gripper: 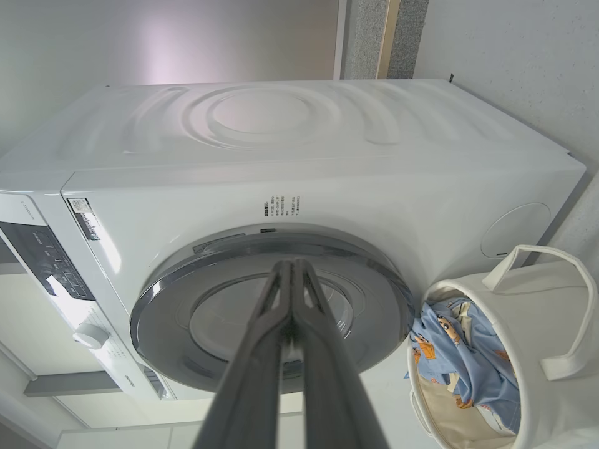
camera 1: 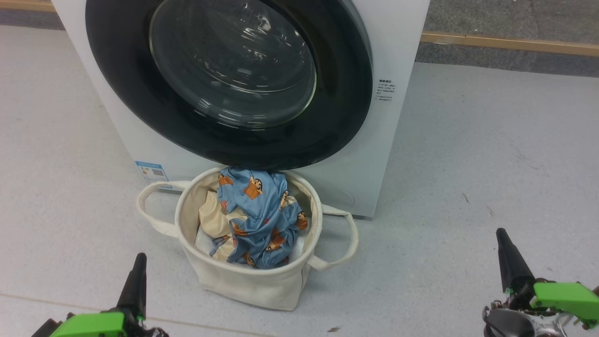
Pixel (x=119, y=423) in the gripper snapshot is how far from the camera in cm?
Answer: Roughly 222.1 cm.
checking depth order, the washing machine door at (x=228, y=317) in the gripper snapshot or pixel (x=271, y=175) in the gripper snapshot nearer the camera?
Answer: Pixel (x=271, y=175) in the gripper snapshot is the nearer one.
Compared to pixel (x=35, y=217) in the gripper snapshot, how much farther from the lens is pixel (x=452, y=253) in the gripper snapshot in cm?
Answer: Roughly 12.0 cm farther from the camera.
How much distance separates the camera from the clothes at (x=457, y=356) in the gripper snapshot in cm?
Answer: I'd estimate 45.8 cm.
